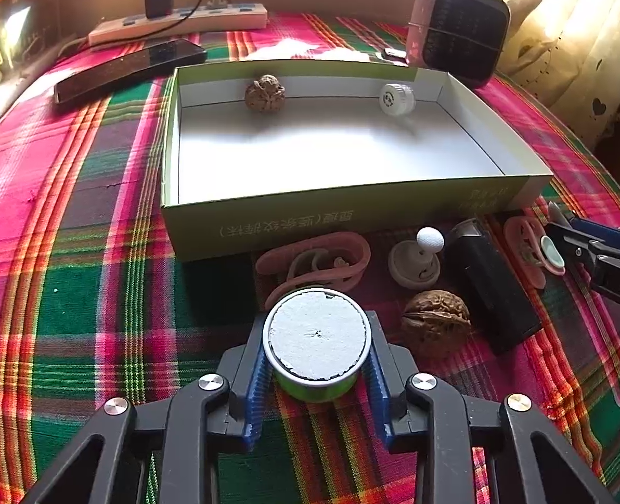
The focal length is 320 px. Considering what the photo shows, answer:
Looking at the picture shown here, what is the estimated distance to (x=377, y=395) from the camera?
80 millimetres

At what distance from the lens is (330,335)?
0.097 meters

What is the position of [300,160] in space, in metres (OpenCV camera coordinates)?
(-0.006, -0.055, 0.189)

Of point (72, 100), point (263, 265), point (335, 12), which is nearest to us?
point (263, 265)

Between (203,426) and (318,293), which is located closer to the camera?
(203,426)

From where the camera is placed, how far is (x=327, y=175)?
18.5cm

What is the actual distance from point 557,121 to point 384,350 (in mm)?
498

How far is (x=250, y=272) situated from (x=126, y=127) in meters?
0.157

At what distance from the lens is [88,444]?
5.0 centimetres

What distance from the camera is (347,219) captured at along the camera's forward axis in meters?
0.143

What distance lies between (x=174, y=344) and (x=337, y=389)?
68 mm

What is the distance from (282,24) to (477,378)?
18.99 inches

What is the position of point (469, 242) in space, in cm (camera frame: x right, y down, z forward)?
(7.6, -0.4, 13.9)

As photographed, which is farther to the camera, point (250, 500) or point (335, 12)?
point (335, 12)

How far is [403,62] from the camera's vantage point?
1.088 ft

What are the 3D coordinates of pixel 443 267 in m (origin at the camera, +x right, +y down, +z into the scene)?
(0.068, 0.008, 0.152)

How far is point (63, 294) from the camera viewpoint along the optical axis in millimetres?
120

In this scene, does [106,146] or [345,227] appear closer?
[345,227]

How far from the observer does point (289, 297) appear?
0.105m

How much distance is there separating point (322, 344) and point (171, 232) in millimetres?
72

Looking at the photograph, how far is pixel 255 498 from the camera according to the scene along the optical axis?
0.292 ft

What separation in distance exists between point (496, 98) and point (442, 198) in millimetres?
308

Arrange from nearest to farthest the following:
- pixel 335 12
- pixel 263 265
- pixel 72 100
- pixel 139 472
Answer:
pixel 139 472, pixel 263 265, pixel 72 100, pixel 335 12
